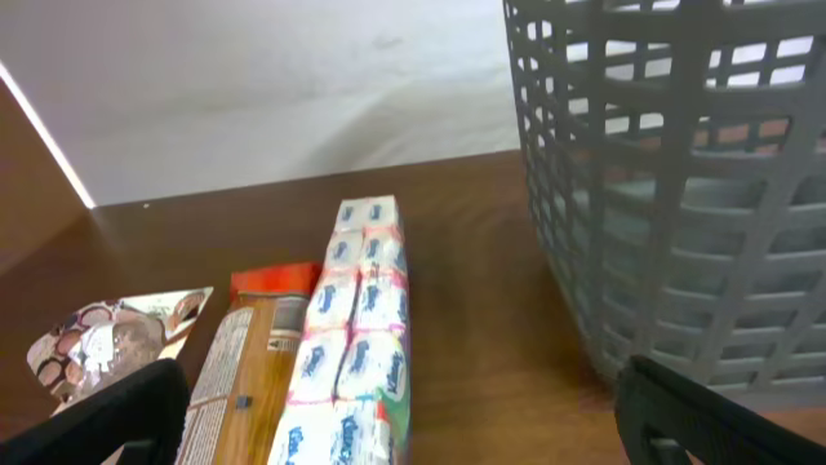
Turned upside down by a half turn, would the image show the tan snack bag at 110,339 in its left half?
No.
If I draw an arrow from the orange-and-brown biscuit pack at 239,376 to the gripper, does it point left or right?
Right.
